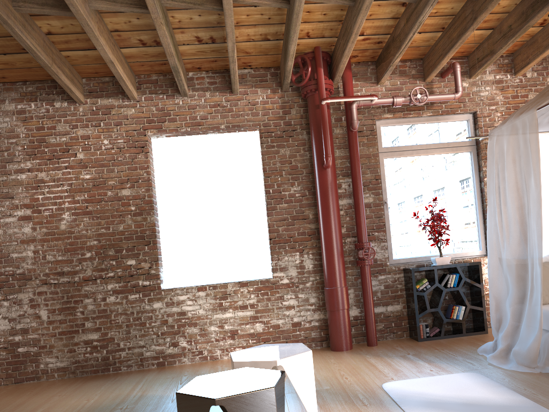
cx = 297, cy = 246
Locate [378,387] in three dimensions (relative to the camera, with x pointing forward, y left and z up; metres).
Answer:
(3.84, -0.66, -1.14)

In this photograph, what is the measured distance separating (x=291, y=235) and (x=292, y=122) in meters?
1.35

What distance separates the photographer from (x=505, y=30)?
16.4ft

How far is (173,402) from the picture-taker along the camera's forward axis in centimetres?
398

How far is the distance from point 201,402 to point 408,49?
4.73 metres

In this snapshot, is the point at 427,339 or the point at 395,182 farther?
the point at 395,182

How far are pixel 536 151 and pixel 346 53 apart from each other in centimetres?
215

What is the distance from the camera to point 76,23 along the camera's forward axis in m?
4.32

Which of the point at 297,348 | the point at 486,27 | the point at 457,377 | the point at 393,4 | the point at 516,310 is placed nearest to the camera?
the point at 297,348

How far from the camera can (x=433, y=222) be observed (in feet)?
18.1

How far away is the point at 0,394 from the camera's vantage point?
486 cm

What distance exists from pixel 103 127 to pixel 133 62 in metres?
0.82

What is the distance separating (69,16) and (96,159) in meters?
1.73

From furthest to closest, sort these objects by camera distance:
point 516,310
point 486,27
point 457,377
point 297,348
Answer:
point 486,27
point 516,310
point 457,377
point 297,348

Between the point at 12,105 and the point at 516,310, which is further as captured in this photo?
the point at 12,105

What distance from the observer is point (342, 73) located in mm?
5487

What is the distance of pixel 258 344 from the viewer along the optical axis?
5.55 meters

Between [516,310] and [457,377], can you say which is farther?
[516,310]

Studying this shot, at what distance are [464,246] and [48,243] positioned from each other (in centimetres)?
492

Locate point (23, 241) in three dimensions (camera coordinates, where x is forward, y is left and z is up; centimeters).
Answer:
(531, 308, 6)

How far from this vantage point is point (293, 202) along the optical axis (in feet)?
18.4

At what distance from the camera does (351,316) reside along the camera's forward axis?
565cm

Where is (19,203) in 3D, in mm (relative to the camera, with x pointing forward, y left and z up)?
(5315, 3138, 487)
